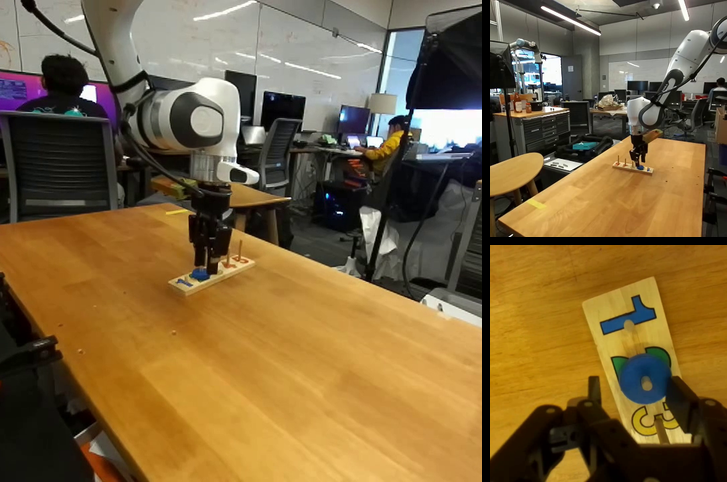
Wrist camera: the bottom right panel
Please compute the straight-line distance between the platform at pixel 611,343 and pixel 639,263. Give it in cm.
6.2 centimeters.
Does pixel 591,407 lie farther from the camera than the platform at pixel 611,343?
No.
Is pixel 509,466 nearer to the camera than pixel 639,263, or the other way round?
Pixel 509,466.
How far back from the lens is pixel 665,398? Give it in cm.
19.7 centimeters.
How much distance lies between pixel 679,332 and pixel 539,414, point to point? Give it in cm.
12.7 centimeters.
What depth does the camera see pixel 716,303 at? Give it in cm.
18.3 centimeters.
